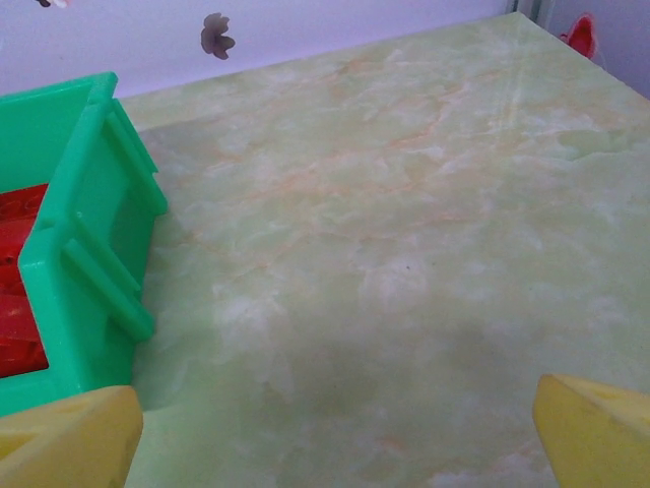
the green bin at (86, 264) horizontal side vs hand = left
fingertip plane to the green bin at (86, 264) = 57 millimetres
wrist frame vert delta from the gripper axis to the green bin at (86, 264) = 6 millimetres up
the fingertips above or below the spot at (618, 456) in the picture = above
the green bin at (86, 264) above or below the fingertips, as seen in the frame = above
